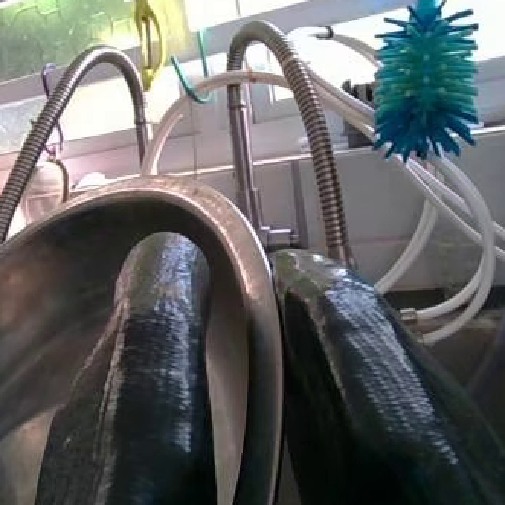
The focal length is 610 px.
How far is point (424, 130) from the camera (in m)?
0.333
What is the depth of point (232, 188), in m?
0.553
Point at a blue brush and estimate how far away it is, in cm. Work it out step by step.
Location: (427, 75)
Opposite edges: (379, 37), (470, 37)
Size in the image = 470 - 379 = 91 px
True size ≈ 4.9 cm
Distance from the camera = focal length · true size / size in the image = 610 · 4.9 / 91 = 32.8 cm
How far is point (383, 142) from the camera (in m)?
0.341
